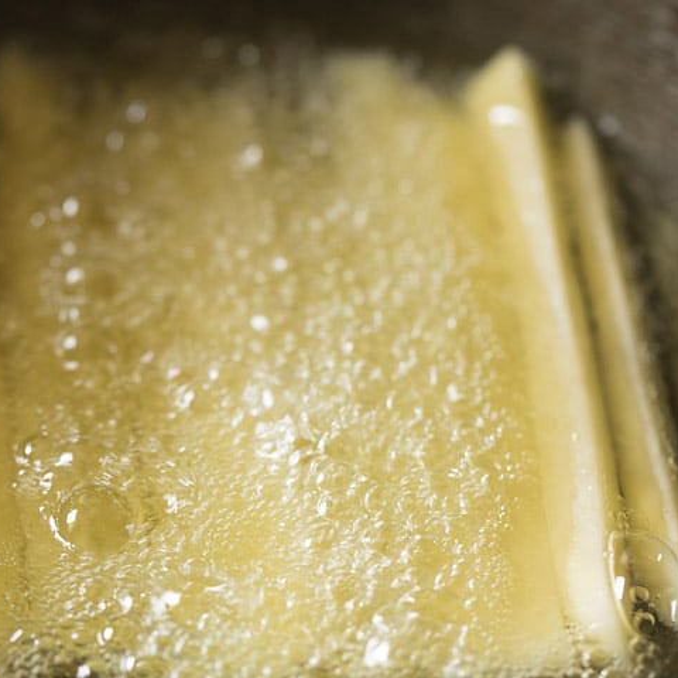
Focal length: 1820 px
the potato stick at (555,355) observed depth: 0.22 m
